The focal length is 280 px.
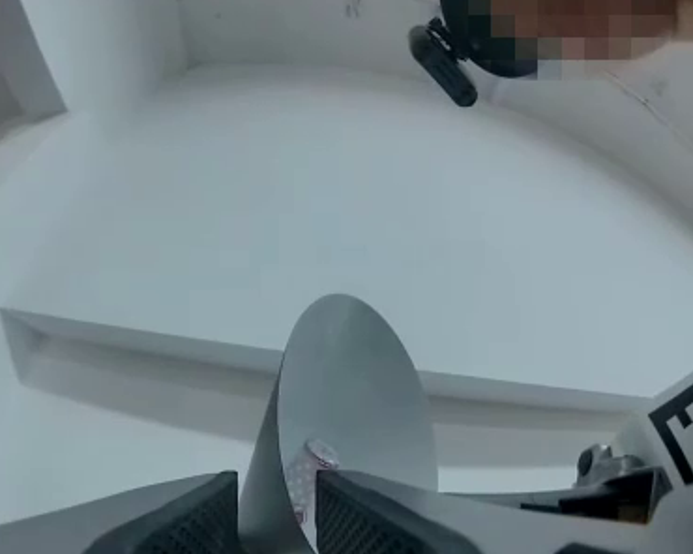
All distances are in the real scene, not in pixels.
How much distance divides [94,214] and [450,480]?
3.548 feet

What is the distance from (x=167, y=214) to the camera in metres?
0.592

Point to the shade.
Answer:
(353, 401)

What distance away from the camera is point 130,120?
34.10 inches

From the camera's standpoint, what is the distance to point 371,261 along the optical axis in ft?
1.983

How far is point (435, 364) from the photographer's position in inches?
19.34

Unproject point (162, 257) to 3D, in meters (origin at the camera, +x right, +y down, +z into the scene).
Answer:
(-0.381, -0.055, 0.518)

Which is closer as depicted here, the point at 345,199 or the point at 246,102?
the point at 345,199

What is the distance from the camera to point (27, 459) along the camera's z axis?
29.4 centimetres

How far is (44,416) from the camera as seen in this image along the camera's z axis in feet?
1.210

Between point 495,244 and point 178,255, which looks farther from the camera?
point 495,244

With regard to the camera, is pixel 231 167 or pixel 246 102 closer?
pixel 231 167

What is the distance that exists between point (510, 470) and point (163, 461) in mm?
788

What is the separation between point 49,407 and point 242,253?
24.05 inches

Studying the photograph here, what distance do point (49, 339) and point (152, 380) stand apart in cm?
36.1

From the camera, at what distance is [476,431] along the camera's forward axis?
59.5 cm

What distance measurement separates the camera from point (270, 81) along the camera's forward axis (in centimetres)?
116.8

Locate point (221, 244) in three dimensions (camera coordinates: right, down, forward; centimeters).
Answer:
(-25.8, -7.7, 56.2)
